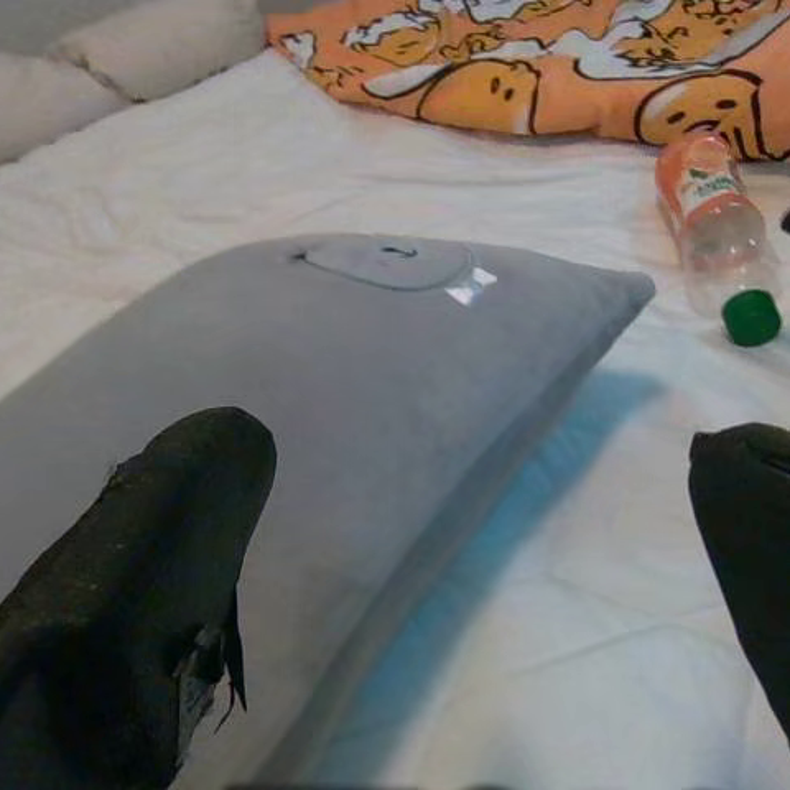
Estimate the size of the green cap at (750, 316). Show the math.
True size ≈ 3.2 cm
Edges: (740, 294), (762, 343)
Size in pixels = sqrt((762 - 740)^2 + (343 - 294)^2) = 54 px
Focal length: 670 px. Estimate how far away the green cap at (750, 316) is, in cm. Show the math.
Distance from the camera = focal length * true size / size in pixels = 670 * 3.2 / 54 = 39.7 cm
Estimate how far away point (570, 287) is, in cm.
31.0
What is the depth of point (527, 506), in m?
0.35
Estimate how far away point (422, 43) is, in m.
0.87
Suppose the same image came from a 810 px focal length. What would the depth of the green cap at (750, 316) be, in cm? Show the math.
Distance from the camera = focal length * true size / size in pixels = 810 * 3.2 / 54 = 48.0 cm
